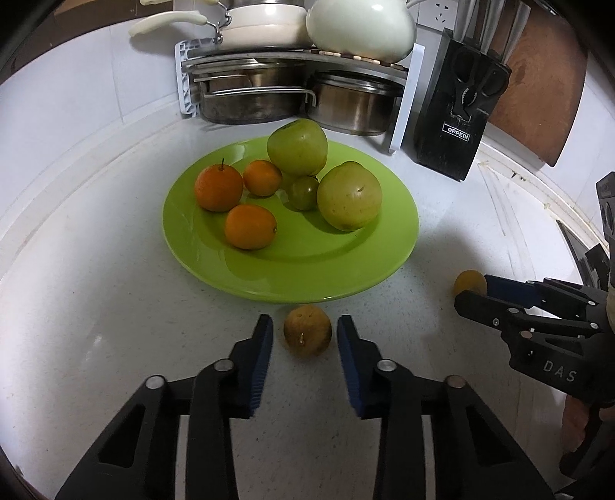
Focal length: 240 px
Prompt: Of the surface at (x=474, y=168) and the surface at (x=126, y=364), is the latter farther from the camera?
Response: No.

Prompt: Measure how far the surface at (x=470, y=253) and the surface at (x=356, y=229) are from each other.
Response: 5.0 inches.

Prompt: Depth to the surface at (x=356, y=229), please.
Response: 6.8 inches.

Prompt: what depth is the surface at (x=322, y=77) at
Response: 11.1 inches.

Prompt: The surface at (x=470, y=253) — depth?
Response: 7.6 inches.

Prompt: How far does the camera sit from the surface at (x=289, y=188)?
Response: 7.4 inches.

